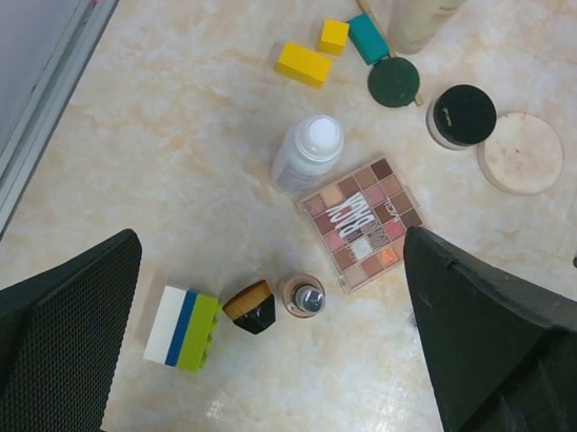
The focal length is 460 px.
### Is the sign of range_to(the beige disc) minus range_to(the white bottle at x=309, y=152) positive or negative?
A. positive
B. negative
A.

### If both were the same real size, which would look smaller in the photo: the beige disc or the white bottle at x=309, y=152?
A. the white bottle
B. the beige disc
B.

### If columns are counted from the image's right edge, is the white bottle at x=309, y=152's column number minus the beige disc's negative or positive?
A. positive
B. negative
A.

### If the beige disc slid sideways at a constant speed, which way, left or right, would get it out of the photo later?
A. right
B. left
B.

